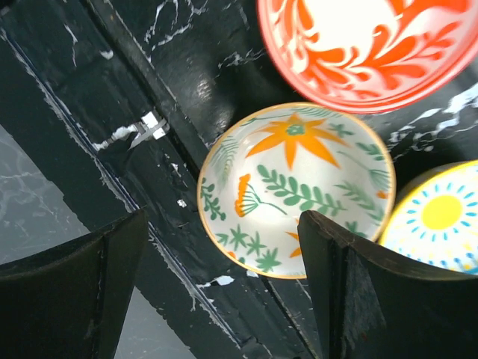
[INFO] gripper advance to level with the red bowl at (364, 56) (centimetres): 9.1
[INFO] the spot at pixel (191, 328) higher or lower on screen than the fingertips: lower
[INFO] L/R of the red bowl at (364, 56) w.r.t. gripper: right
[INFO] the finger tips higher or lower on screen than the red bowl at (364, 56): lower
